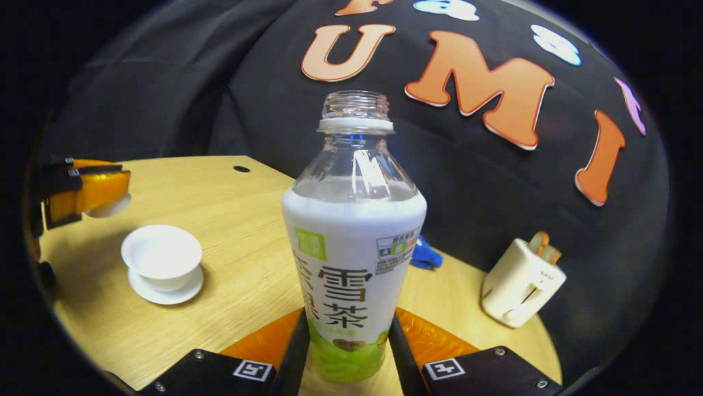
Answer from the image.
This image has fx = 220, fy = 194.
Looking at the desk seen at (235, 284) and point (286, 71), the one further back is point (286, 71).
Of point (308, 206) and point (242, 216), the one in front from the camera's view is point (308, 206).
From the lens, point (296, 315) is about 11.7 cm away.
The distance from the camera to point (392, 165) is 8.0 cm.
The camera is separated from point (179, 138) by 58.3 cm.
